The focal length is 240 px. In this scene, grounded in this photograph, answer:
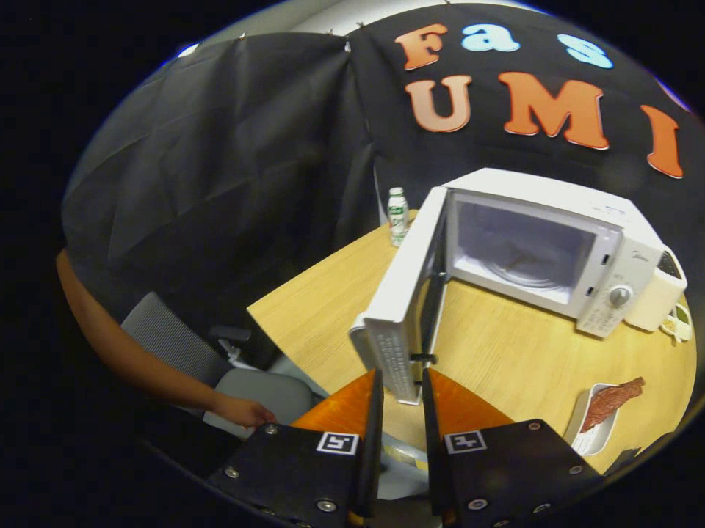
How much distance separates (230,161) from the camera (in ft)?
2.156

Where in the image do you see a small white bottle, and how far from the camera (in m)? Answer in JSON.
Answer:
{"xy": [398, 214], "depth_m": 0.654}

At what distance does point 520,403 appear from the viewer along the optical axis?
23.8cm

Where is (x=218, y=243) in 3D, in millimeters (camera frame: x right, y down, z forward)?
(-460, -81, 727)

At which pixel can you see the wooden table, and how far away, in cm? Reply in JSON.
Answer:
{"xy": [510, 359], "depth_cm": 31.5}

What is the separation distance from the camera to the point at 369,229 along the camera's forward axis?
47.08 inches

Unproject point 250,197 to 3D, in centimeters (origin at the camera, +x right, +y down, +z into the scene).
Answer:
(-36.3, -26.0, 75.4)

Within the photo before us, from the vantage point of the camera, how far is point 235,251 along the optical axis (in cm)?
77.8

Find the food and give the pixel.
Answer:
(612, 400)

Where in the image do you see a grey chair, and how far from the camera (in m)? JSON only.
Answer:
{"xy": [216, 367], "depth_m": 0.779}

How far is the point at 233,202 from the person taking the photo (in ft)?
2.359

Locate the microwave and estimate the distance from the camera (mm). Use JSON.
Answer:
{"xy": [554, 249], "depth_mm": 452}

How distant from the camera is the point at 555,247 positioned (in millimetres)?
455

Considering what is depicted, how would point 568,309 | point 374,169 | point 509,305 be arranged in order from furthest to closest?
1. point 374,169
2. point 509,305
3. point 568,309

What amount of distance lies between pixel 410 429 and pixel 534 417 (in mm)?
194

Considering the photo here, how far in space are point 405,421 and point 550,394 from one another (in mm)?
240

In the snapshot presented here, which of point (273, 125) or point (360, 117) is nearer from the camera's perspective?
point (273, 125)

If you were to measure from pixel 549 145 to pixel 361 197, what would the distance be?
2.763ft

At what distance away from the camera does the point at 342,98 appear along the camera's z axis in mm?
815

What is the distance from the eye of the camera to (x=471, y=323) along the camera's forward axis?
16.18 inches

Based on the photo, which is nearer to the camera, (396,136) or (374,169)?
(396,136)

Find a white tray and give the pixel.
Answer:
(592, 438)

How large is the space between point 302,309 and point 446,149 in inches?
33.05
